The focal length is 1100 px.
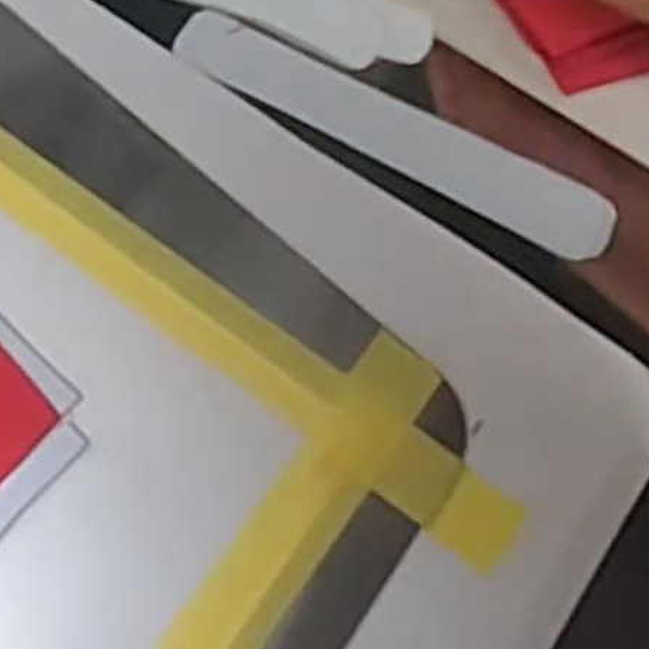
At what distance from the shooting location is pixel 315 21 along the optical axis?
419 millimetres

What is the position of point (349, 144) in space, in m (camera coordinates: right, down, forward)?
(0.009, -0.066, 0.401)

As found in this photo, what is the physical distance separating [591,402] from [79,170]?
184mm

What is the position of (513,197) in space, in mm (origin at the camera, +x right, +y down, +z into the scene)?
(66, -46, 401)

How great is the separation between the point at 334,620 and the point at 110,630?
0.07m

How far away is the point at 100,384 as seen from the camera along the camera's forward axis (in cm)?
34.9

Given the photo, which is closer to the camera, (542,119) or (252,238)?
(252,238)

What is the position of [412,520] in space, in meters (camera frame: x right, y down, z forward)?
(0.025, 0.057, 0.354)

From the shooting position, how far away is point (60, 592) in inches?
13.10

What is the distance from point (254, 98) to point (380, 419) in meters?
0.13

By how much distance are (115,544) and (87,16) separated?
0.632 ft

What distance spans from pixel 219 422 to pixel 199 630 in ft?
0.20

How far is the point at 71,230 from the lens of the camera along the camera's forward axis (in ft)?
1.20

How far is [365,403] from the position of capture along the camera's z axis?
0.36 meters

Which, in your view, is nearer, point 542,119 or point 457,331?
point 457,331

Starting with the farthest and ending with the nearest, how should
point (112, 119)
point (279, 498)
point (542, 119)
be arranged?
point (542, 119) → point (112, 119) → point (279, 498)

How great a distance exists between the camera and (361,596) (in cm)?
34.5

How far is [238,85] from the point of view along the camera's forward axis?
0.40 metres

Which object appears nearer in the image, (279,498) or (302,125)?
(279,498)

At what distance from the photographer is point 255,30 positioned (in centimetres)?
41.2

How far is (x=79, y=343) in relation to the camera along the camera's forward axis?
35.1 centimetres

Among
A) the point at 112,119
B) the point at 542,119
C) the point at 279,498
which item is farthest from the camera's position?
the point at 542,119

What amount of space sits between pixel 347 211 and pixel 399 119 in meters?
0.05
